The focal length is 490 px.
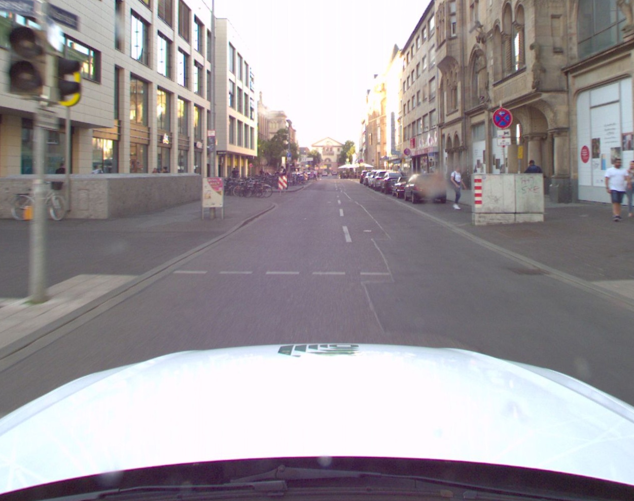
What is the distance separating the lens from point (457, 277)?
768cm

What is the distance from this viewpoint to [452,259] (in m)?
9.26

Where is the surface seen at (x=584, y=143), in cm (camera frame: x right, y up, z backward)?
(1011, 401, -1828)

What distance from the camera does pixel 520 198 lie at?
13.9 meters

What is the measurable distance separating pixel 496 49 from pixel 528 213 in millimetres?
13141

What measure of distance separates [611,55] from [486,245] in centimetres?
954

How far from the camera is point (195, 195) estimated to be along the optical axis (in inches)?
934

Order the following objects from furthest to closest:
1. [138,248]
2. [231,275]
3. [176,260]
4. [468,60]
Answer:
[468,60] → [138,248] → [176,260] → [231,275]

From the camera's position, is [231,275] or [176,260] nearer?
[231,275]

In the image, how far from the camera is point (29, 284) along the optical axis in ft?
23.5

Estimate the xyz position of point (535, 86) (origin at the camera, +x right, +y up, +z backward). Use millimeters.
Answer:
(8519, 6338, -18456)

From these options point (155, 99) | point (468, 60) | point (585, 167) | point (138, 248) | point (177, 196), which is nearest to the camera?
point (138, 248)

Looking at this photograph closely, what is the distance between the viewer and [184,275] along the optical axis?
777 centimetres

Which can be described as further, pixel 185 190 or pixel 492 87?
pixel 492 87

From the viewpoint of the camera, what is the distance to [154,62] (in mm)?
35224

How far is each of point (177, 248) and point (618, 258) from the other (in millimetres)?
8386

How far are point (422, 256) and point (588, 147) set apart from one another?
1233cm

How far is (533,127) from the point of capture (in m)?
21.5

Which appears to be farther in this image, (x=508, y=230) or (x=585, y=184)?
(x=585, y=184)

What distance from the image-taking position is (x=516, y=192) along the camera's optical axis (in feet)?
45.7

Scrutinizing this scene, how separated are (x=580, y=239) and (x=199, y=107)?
4289 cm

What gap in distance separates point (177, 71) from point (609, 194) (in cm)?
3657

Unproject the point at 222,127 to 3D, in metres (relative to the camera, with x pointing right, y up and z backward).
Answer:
(-10.97, 14.14, -55.18)
